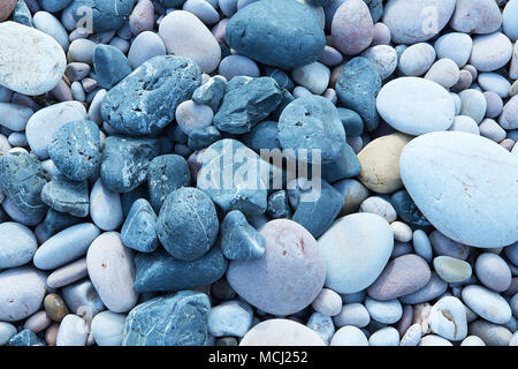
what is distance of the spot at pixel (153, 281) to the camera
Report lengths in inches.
approx. 16.2 in

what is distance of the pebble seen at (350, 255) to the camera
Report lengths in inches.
approx. 17.0 in

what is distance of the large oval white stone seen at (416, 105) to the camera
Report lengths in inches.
approx. 17.9 in

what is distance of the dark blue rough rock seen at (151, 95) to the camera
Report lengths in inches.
approx. 17.3 in

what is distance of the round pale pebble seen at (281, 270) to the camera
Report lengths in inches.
approx. 16.5 in

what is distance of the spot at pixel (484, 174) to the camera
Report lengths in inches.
approx. 17.0 in

